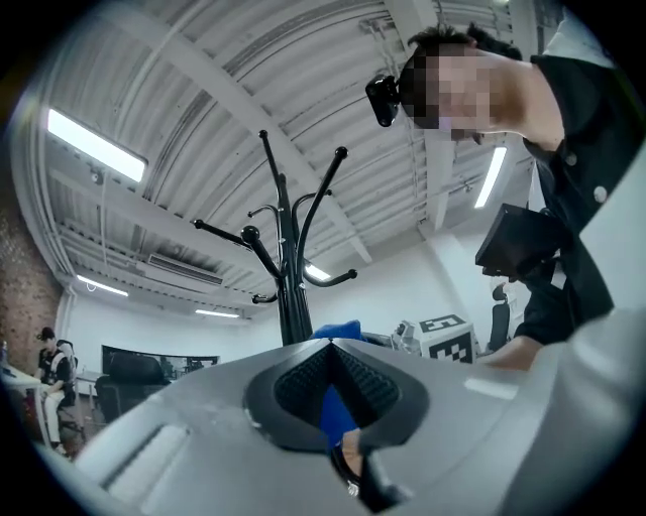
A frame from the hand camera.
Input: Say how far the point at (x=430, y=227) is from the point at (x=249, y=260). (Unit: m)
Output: 3.36 metres
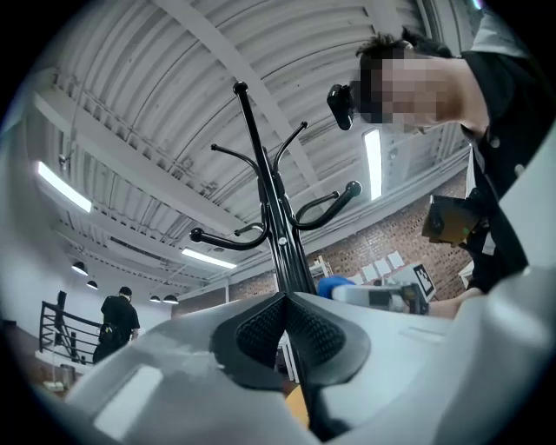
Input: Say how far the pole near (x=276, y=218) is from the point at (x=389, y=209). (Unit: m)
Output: 3.01 metres
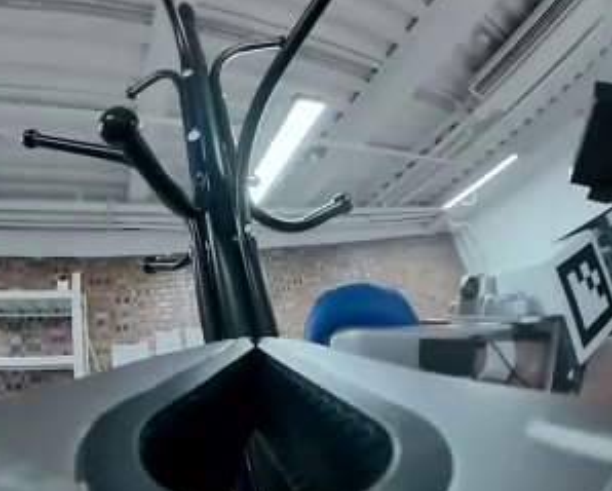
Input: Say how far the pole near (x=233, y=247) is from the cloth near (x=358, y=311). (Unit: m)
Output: 0.10 metres
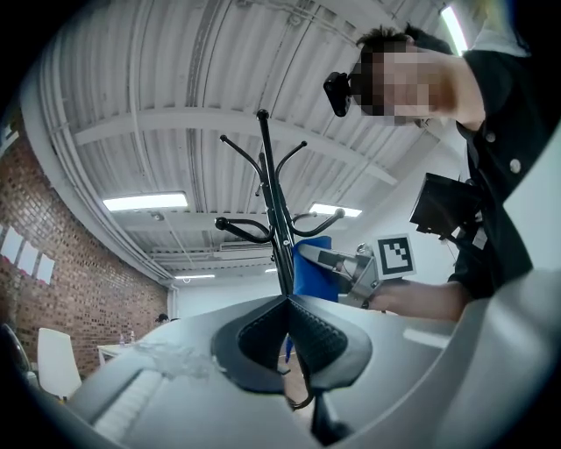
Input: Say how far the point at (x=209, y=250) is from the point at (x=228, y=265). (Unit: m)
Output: 1.21 metres
